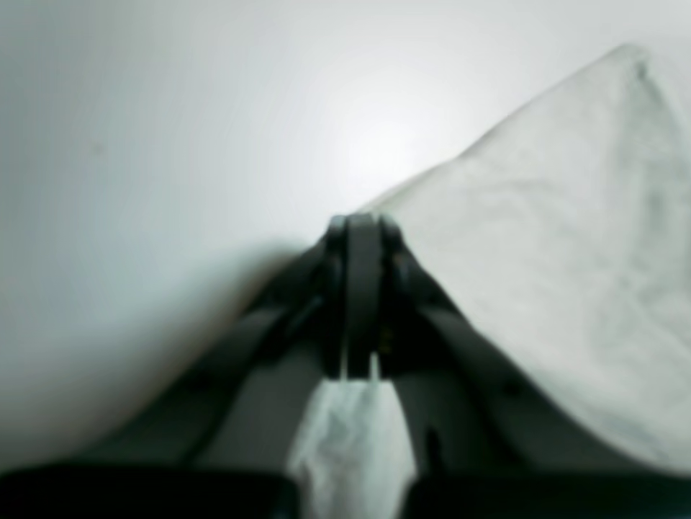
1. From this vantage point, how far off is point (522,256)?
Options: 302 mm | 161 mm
161 mm
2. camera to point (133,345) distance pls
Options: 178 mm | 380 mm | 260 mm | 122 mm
122 mm
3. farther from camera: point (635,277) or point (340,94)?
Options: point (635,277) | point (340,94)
point (635,277)
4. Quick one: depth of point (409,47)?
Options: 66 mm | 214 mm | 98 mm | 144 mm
144 mm
